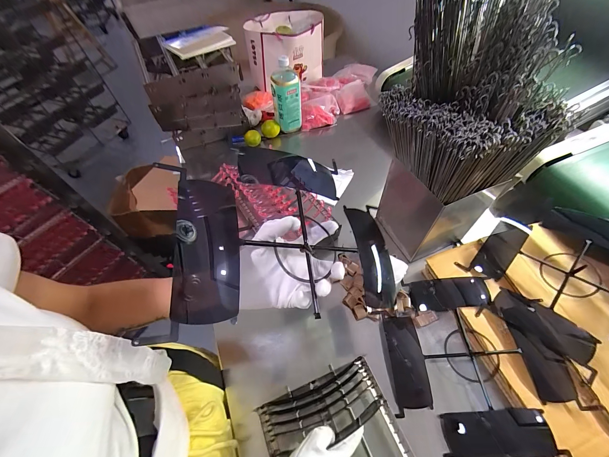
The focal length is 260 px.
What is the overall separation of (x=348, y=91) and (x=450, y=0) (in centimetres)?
61.6

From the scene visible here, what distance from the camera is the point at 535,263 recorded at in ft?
1.741

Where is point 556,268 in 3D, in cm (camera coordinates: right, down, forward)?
(49.0, 7.9, 50.6)

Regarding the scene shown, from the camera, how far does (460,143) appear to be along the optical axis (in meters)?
0.353

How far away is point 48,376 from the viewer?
163 mm

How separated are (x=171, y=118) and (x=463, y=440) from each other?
1039mm

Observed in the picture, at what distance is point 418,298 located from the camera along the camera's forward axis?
63.0 cm

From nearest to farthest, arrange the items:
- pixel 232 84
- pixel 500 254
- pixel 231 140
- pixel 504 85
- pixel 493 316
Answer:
pixel 504 85 → pixel 493 316 → pixel 500 254 → pixel 232 84 → pixel 231 140

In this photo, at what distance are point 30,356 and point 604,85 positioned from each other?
1179 millimetres

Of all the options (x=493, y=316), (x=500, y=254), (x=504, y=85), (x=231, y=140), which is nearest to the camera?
(x=504, y=85)

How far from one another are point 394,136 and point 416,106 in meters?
0.073

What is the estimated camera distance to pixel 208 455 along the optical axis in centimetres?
32.7

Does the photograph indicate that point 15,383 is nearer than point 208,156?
Yes

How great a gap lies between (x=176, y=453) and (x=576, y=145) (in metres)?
0.960

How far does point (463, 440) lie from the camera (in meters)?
0.489

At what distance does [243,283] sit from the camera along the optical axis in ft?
0.988

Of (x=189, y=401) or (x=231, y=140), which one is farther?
(x=231, y=140)

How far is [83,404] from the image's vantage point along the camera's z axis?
0.581 feet

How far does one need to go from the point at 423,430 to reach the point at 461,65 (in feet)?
1.938

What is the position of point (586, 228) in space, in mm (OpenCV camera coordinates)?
(579, -1, 534)

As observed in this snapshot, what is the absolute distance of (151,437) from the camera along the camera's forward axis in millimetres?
288

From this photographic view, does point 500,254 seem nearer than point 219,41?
Yes

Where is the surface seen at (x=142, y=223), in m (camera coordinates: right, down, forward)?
(-0.714, -0.024, 1.145)
